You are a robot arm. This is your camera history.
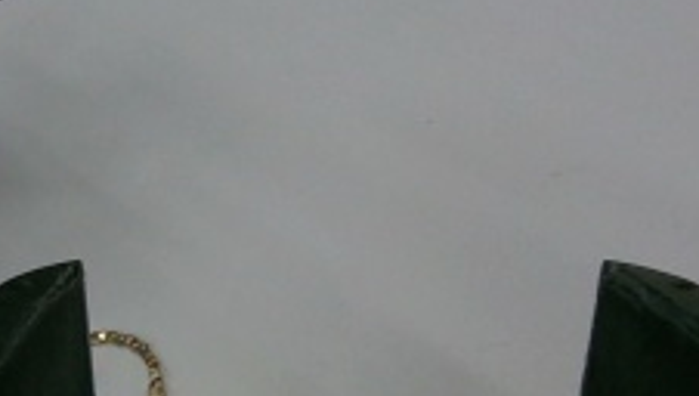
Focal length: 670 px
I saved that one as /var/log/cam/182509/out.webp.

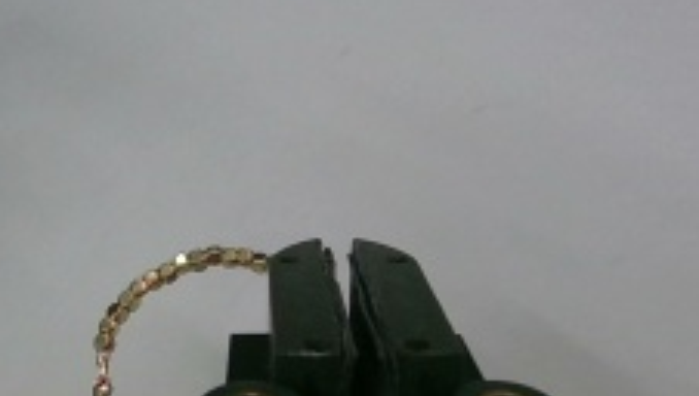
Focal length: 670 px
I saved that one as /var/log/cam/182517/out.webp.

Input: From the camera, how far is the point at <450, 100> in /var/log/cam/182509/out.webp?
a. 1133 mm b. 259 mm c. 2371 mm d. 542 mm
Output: b
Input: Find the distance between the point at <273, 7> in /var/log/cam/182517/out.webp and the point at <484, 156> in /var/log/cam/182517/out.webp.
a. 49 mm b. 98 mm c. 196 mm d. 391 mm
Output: b
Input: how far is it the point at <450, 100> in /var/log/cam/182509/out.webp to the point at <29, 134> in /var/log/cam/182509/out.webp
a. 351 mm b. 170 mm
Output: b
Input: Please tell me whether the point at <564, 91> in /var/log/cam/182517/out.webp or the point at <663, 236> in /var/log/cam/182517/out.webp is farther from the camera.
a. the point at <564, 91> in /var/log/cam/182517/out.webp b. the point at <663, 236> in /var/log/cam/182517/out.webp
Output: a
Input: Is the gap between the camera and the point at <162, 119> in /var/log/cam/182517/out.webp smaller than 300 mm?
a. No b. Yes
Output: b
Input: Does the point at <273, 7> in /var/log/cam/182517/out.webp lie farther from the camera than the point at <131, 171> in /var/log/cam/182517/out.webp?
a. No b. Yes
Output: b
